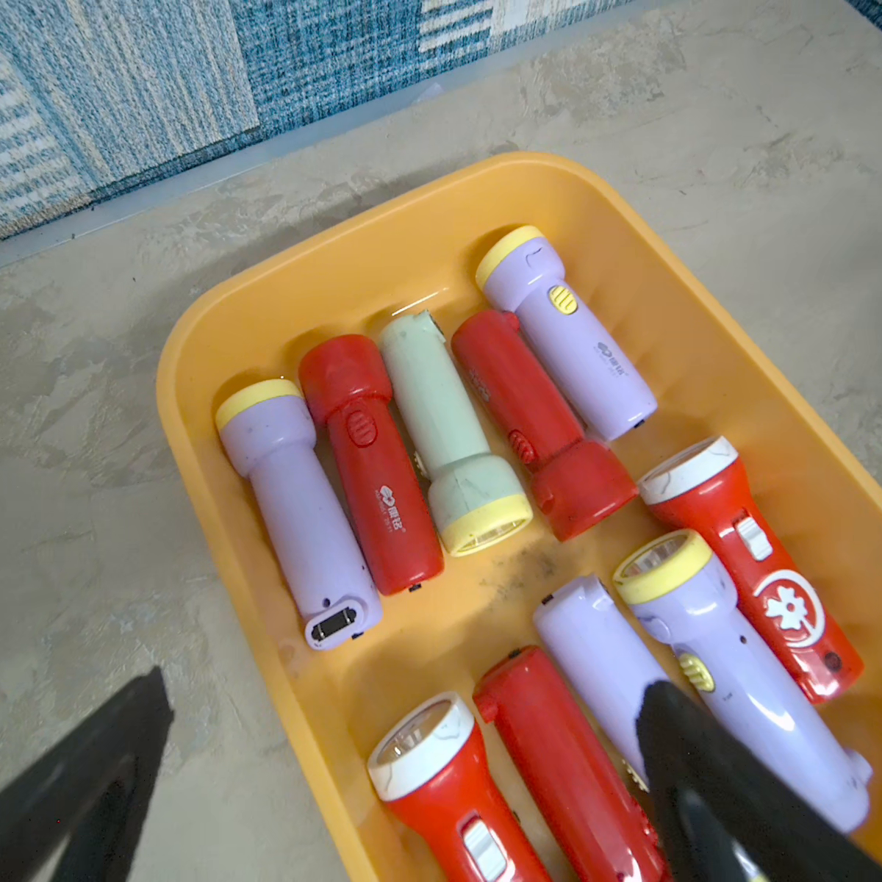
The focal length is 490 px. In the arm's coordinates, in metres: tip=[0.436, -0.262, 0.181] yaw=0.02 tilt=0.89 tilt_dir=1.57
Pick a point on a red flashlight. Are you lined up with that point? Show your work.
Red flashlight: at (580, 485)
Spot straight below the gripper: (401, 681)
Gap right in the image ≈ 0.084 m
Gap up in the image ≈ 0.079 m
Image right, in the arm's axes = (cos(yaw), sin(yaw)) = (cos(0.02), sin(0.02)) = (1.000, 0.020)
Image up, in the arm's axes = (-sin(yaw), cos(yaw)) = (-0.020, 1.000)
Move = gap right × image right + gap up × image up = 0.084 × (1.000, 0.020) + 0.079 × (-0.020, 1.000) = (0.082, 0.081) m
New position = tip + move = (0.436, -0.262) + (0.082, 0.081) = (0.518, -0.181) m
Distance to move = √(0.082² + 0.081²) = 0.115 m
Lined up (within 0.02 m)? 0.115 ≥ 0.02, so no
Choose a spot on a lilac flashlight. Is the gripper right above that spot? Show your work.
Lilac flashlight: at (262, 417)
Spot straight below the gripper: (401, 681)
Gap right in the image ≈ -0.067 m
Gap up in the image ≈ 0.107 m
Image right, in the arm's axes = (cos(yaw), sin(yaw)) = (cos(0.02), sin(0.02)) = (1.000, 0.020)
Image up, in the arm's axes = (-sin(yaw), cos(yaw)) = (-0.020, 1.000)
Move = gap right × image right + gap up × image up = -0.067 × (1.000, 0.020) + 0.107 × (-0.020, 1.000) = (-0.069, 0.106) m
New position = tip + move = (0.436, -0.262) + (-0.069, 0.106) = (0.367, -0.156) m
Distance to move = √((-0.069)² + 0.106²) = 0.126 m
Lined up (within 0.02 m)? 0.126 ≥ 0.02, so no
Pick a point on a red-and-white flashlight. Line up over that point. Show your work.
Red-and-white flashlight: at (428, 766)
Spot straight below the gripper: (401, 681)
Gap right in the image ≈ 0.010 m
Gap up in the image ≈ -0.026 m
Image right, in the arm's axes = (cos(yaw), sin(yaw)) = (cos(0.02), sin(0.02)) = (1.000, 0.020)
Image up, in the arm's axes = (-sin(yaw), cos(yaw)) = (-0.020, 1.000)
Move = gap right × image right + gap up × image up = 0.010 × (1.000, 0.020) + (-0.026) × (-0.020, 1.000) = (0.011, -0.026) m
New position = tip + move = (0.436, -0.262) + (0.011, -0.026) = (0.447, -0.288) m
Distance to move = √(0.011² + (-0.026)²) = 0.028 m
Lined up to begin with (within 0.02 m)? 0.028 ≥ 0.02, so no
